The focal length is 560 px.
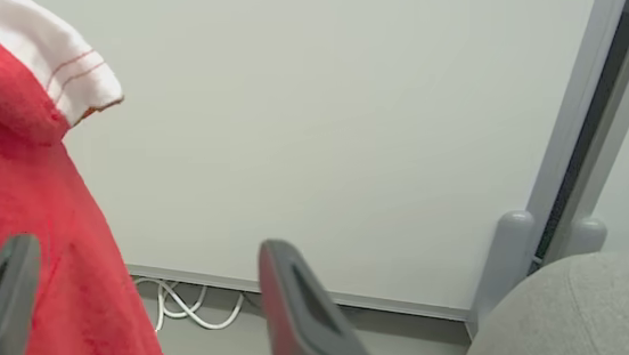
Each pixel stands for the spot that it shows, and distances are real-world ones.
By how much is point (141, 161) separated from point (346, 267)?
1.065 feet

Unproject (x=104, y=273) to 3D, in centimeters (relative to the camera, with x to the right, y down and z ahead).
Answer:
(-6.7, 3.1, 16.9)

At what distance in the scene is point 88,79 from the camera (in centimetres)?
15.2

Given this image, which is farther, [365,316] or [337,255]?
[365,316]

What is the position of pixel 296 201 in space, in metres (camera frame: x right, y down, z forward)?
(-0.025, 0.032, 0.769)

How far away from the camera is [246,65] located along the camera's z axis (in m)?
0.69

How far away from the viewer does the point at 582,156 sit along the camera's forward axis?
29.66 inches

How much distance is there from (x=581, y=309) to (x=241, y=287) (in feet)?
1.62

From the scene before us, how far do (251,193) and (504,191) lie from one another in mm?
307

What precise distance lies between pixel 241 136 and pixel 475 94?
0.893 ft

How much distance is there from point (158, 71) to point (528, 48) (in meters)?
0.41

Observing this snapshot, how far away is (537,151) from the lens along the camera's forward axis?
73.8 cm

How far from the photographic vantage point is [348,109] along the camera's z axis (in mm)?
714

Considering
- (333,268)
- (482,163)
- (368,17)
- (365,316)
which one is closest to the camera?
(368,17)

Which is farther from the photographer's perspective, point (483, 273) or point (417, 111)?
point (483, 273)

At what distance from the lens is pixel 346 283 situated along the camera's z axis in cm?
82.7

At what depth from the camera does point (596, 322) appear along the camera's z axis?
42.7 cm

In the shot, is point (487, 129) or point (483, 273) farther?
point (483, 273)

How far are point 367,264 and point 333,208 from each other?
0.10 metres

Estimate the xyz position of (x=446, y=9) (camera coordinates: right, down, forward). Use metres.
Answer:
(0.133, -0.177, 0.667)

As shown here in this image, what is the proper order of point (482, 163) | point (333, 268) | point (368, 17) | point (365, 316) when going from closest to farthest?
point (368, 17) < point (482, 163) < point (333, 268) < point (365, 316)

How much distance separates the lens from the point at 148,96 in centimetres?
70.6

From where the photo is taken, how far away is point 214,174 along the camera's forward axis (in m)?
0.75
